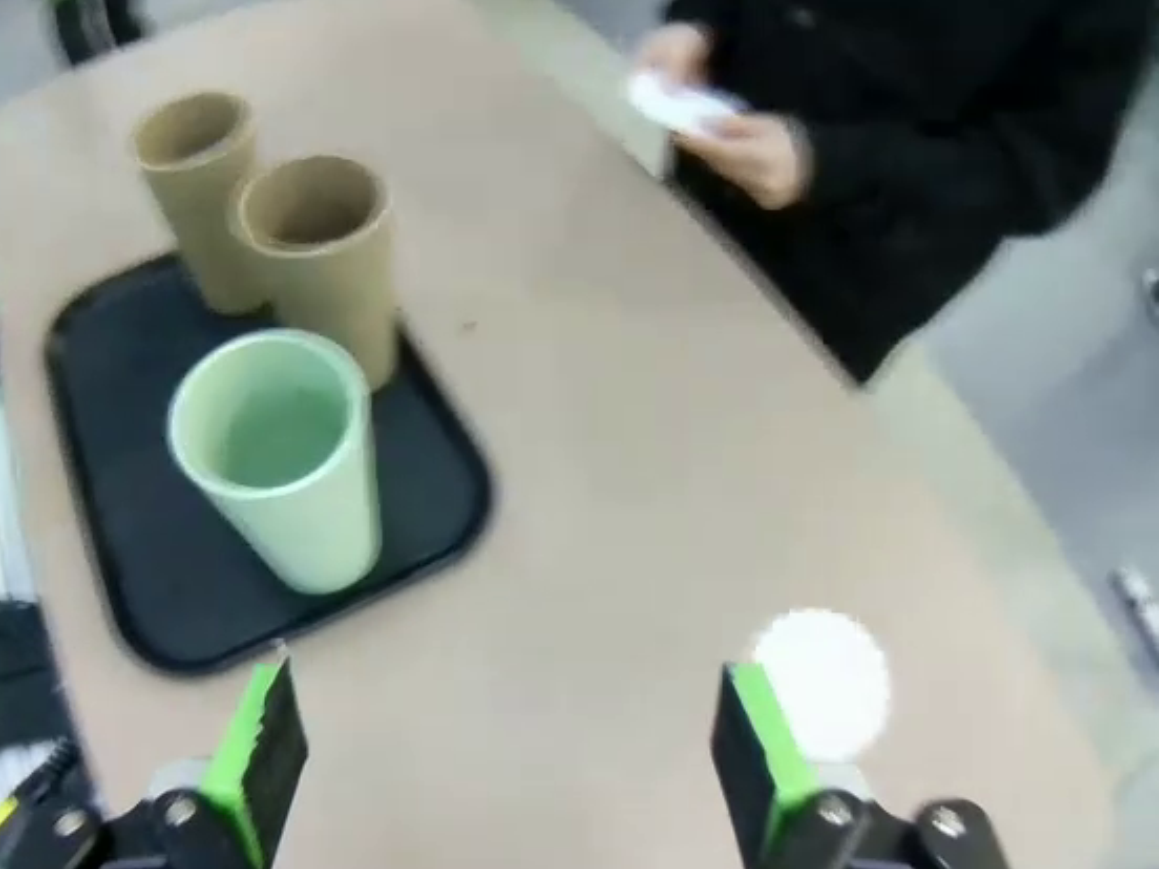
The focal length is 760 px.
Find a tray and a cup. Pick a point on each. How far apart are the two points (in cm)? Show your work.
Tray: pixel (196, 603), depth ≈ 44.5 cm
Cup: pixel (269, 414), depth ≈ 39.3 cm
Difference in the image plane ≈ 13.0 cm
Depth difference = 44.5 − 39.3 = 5.2 cm
Total distance = √(difference in the image plane² + depth difference²) = √(13.0² + 5.2²) = 14.0 cm
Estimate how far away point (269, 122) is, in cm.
67.4
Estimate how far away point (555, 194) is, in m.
0.631
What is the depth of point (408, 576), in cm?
45.3
